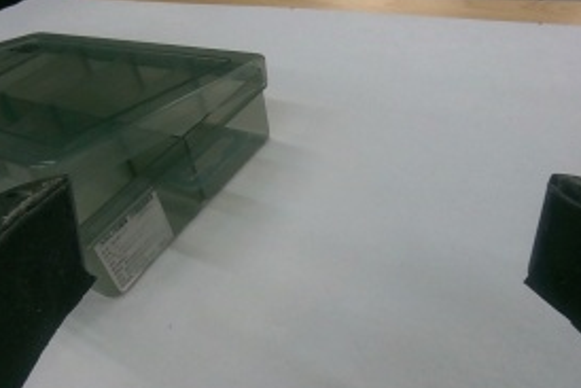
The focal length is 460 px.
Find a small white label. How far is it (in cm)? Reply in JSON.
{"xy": [136, 236], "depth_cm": 18.9}
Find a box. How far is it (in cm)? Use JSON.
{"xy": [134, 117], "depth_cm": 18.8}
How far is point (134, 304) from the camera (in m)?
0.188
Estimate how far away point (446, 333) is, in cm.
15.6
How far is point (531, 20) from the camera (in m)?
0.369
